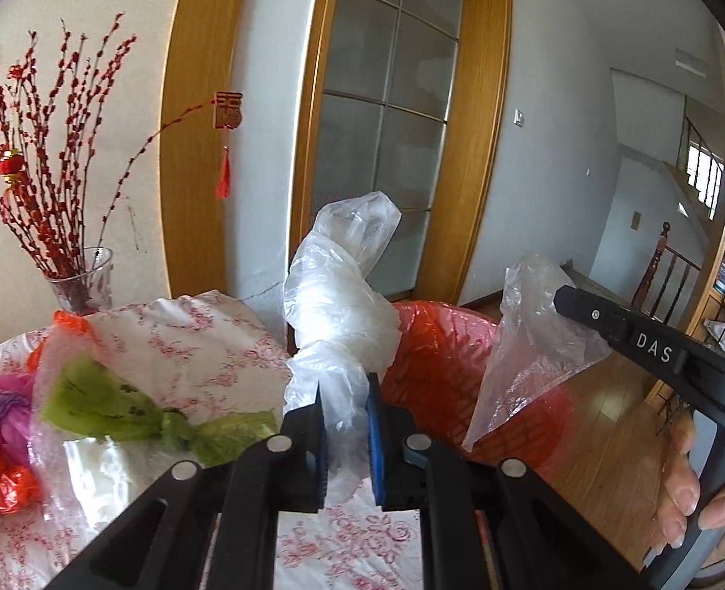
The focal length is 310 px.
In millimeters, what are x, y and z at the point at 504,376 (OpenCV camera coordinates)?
(85, 47, 168)

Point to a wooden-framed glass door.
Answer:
[380, 128]

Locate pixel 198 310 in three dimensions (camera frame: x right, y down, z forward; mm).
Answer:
(-195, 17, 333)

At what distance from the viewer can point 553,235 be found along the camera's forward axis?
2393 millimetres

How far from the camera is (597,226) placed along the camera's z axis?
362.6 cm

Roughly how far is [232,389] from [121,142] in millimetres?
640

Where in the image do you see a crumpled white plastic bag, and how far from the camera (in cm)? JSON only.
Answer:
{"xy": [340, 301], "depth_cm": 13.9}

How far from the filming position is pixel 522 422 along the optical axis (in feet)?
1.125

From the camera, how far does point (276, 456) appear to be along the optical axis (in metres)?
0.070

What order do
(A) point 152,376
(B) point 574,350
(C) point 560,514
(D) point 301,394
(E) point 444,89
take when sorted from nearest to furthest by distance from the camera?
1. (C) point 560,514
2. (D) point 301,394
3. (B) point 574,350
4. (A) point 152,376
5. (E) point 444,89

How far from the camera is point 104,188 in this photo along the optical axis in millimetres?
498

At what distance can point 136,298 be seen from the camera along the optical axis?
664 millimetres

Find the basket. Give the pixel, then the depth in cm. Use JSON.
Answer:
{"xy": [430, 361], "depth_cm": 44.0}

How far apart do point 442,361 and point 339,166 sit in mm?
1041

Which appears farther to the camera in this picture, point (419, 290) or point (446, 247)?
point (419, 290)

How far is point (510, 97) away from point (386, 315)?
1653mm

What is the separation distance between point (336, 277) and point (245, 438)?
146mm

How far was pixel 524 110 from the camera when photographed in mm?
1340

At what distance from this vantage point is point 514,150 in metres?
1.435

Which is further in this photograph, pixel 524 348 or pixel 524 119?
pixel 524 119

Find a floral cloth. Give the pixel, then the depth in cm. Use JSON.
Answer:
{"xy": [198, 346], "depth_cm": 29.7}

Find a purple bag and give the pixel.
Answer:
(8, 408)
